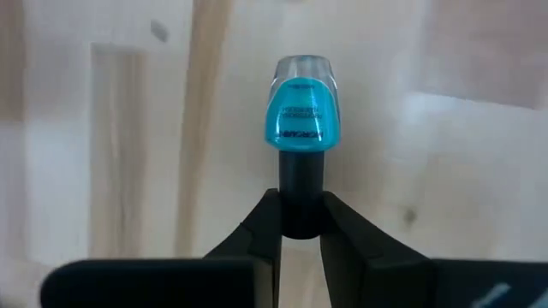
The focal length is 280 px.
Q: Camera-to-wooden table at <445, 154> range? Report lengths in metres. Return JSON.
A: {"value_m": 0.108}
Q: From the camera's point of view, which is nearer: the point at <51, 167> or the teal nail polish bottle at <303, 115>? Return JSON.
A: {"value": "teal nail polish bottle at <303, 115>"}
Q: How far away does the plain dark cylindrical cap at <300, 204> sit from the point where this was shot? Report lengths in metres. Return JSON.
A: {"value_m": 0.090}
